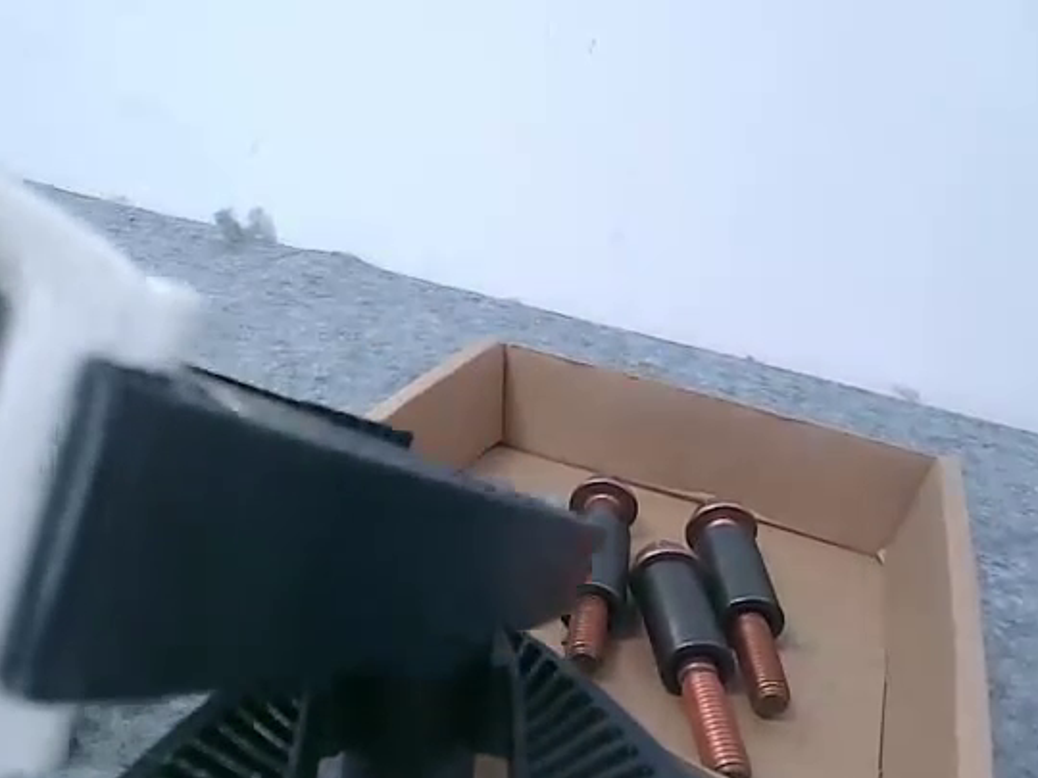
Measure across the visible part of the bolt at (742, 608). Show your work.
Actual span: about 1.5 cm
Endpoints: (721, 617), (775, 597)
Span in the image = sqrt((775 - 721)^2 + (617 - 597)^2) = 58 px
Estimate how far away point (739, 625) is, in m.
0.231
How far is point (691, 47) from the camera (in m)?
0.379
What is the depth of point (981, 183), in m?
0.353
